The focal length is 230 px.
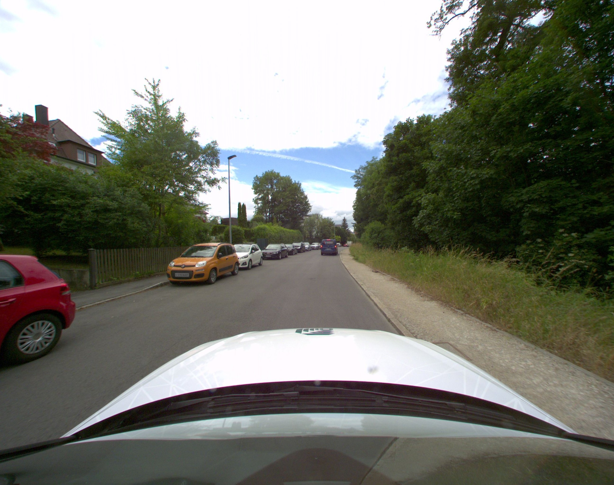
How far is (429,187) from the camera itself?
49.0ft

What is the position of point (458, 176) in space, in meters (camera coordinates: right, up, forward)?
(5.92, 2.57, 9.20)

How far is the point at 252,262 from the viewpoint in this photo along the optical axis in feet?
44.5

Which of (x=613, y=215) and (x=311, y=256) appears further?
(x=311, y=256)

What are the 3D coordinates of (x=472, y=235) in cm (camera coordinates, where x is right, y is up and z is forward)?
(700, 24, 997)

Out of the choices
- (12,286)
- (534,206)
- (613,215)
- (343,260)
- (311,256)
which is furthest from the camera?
(311,256)

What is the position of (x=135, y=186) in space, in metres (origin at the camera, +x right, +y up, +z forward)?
(-7.62, 2.34, 9.93)

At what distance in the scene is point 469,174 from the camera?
861 centimetres

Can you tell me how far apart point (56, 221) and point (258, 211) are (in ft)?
136

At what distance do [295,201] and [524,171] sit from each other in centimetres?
4424

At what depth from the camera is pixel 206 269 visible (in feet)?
27.4

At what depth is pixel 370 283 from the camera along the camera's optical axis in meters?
7.90

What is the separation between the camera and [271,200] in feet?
173

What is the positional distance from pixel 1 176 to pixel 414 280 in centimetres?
1089

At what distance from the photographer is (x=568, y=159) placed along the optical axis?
704cm

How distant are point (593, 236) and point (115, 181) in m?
16.4

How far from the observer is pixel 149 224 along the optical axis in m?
10.2

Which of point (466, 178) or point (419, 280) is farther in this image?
point (466, 178)

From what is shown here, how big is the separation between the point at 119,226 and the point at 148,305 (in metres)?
5.79

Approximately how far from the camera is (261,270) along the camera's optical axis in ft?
40.5

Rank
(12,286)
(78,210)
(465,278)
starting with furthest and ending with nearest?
(78,210), (465,278), (12,286)

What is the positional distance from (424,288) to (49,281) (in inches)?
294

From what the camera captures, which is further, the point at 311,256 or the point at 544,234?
the point at 311,256
